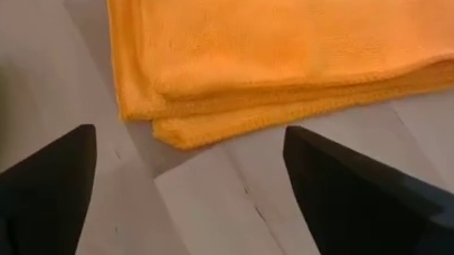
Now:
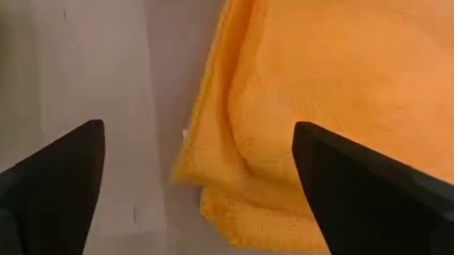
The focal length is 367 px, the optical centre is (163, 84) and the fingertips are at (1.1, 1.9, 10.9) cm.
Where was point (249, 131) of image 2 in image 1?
[159, 77]
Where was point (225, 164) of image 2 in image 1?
[146, 101]
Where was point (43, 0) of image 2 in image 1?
[17, 50]
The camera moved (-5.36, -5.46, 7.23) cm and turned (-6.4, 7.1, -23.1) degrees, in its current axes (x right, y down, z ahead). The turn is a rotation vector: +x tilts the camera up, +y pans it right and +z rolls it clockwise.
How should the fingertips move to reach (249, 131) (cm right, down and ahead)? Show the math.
In image 1: (159, 77)
Lens distortion: small
Corrected for the turn = (159, 77) rotated by (6.4, -7.1, 23.1) degrees = (126, 26)
Disparity in x = 126 - 249 = -123 px
Pixels from centre = 126 - 163 = -37 px
Depth = (focal length · move right - pixels from centre · move ahead) / disparity = (367 · (-5.36) - (-37) · 7.23) / (-123) = (-1967.12 - (-267.51)) / (-123) = -1699.61 / (-123) = 13.8 cm
Right of the camera = (x - centre x) · depth / focal length = (249 - 163) · 13.8 / 367 = 3.2 cm
Down from the camera = (y - centre y) · depth / focal length = (131 - 84) · 13.8 / 367 = 1.8 cm
From the fingertips = (right, down, depth) - fingertips = (3.2, 1.8, 13.8) - (1.1, 1.9, 10.9) = (2.1, -0.1, 2.9) cm
Between the fingers? no
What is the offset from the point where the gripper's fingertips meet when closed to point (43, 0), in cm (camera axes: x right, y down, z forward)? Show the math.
In image 1: (17, 50)
Lens distortion: small
Corrected for the turn = (17, 50) rotated by (6.4, -7.1, 23.1) degrees = (-6, -63)
Disparity in y = -63 - 0 = -63 px
Pixels from centre = -63 - 84 = -147 px
Depth = (focal length · move down - pixels from centre · move ahead) / disparity = (367 · (-5.46) - (-147) · 7.23) / (-63) = (-2003.82 - (-1062.81)) / (-63) = -941.01 / (-63) = 14.9 cm
Right of the camera = (x - centre x) · depth / focal length = (43 - 163) · 14.9 / 367 = -4.9 cm
Down from the camera = (y - centre y) · depth / focal length = (0 - 84) · 14.9 / 367 = -3.4 cm
From the fingertips = (right, down, depth) - fingertips = (-4.9, -3.4, 14.9) - (1.1, 1.9, 10.9) = (-6.0, -5.3, 4.0) cm
Between the fingers? no
